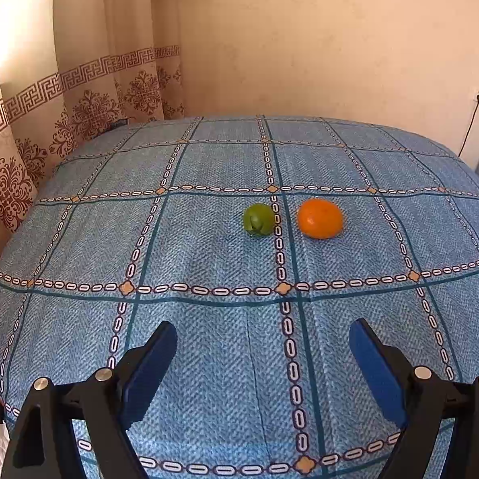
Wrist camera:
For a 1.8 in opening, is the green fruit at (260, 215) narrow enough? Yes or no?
Yes
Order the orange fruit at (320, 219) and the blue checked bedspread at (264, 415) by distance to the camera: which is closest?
The blue checked bedspread
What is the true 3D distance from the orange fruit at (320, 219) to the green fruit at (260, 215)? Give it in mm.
52 mm
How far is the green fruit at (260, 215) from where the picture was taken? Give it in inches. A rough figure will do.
8 in
